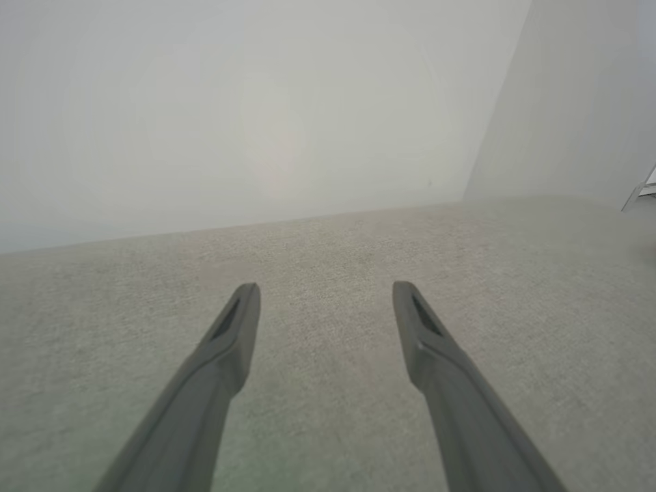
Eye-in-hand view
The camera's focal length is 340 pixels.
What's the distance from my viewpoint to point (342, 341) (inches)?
7.5
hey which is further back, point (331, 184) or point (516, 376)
point (331, 184)
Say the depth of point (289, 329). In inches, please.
7.8
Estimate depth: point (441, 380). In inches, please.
2.8
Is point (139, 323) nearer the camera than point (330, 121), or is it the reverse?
point (139, 323)
